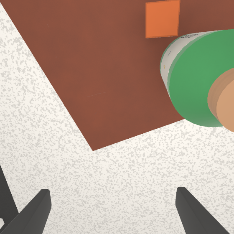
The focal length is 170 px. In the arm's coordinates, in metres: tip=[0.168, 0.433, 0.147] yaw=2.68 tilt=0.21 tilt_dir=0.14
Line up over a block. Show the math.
Block: pixel (162, 18)
Going straight down, the gripper lands at: (128, 124)
Offset right in the picture ≈ 0.028 m
Offset up in the picture ≈ 0.120 m
Picture right, in the arm's axes = (cos(yaw), sin(yaw)) = (cos(2.68), sin(2.68)) = (-0.895, 0.445)
Picture up, in the arm's axes = (-sin(yaw), cos(yaw)) = (-0.445, -0.895)
Move = offset right * picture right + offset up * picture up = 0.028 * (-0.895, 0.445) + 0.120 * (-0.445, -0.895) = (-0.078, -0.095) m
Target = tip + move = (0.168, 0.433) + (-0.078, -0.095) = (0.090, 0.338) m
Length of the move = sqrt((-0.078)^2 + (-0.095)^2) = 0.123 m
Lined up to begin with (within 0.02 m)? 0.123 >= 0.02, so no
